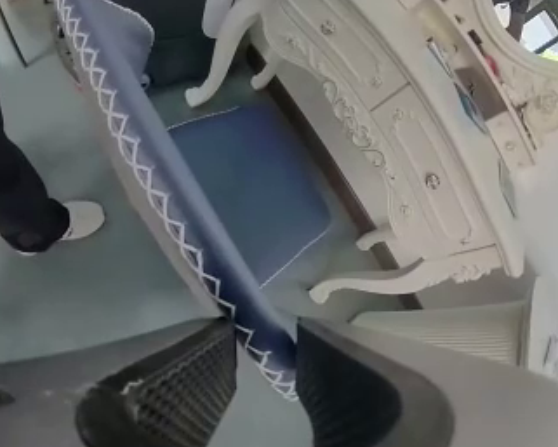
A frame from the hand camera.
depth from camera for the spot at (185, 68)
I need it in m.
0.882 meters
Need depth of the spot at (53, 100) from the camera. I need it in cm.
71.6 centimeters
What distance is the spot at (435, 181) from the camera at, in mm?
513 millimeters
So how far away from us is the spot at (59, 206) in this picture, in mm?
634 millimeters
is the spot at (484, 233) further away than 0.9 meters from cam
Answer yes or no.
no
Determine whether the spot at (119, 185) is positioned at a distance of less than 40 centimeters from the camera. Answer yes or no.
no
